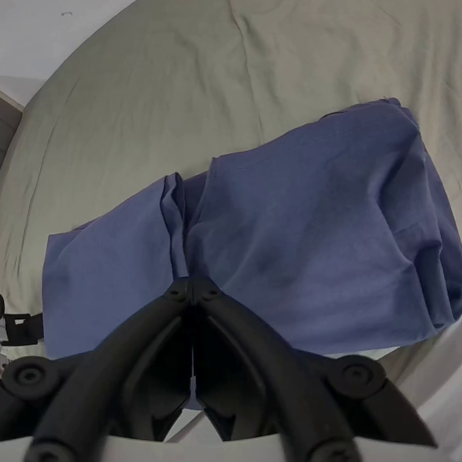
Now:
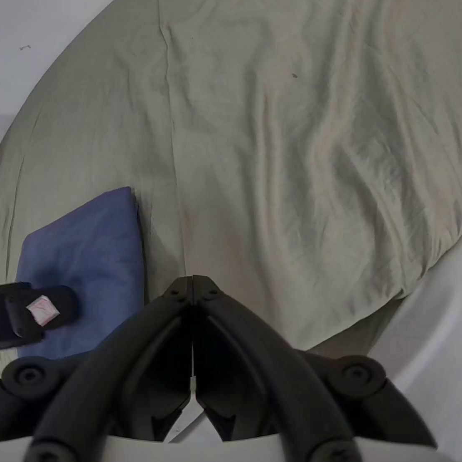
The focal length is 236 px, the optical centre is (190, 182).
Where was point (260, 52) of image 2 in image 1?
[351, 66]
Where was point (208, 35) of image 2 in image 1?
[293, 34]
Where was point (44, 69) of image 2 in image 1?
[83, 38]
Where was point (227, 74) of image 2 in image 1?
[317, 79]
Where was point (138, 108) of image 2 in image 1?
[212, 93]
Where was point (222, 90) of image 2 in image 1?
[314, 95]
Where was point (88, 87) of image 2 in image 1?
[143, 62]
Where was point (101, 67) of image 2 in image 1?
[160, 44]
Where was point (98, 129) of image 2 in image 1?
[158, 107]
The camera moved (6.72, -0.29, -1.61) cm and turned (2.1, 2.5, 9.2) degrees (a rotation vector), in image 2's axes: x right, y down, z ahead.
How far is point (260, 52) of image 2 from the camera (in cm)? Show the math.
In image 1: (351, 66)
Lens distortion: too large to triangulate
Estimated depth ≈ 22.3 cm
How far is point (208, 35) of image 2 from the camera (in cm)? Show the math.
In image 1: (293, 34)
Lens distortion: too large to triangulate
Estimated depth ≈ 28.3 cm
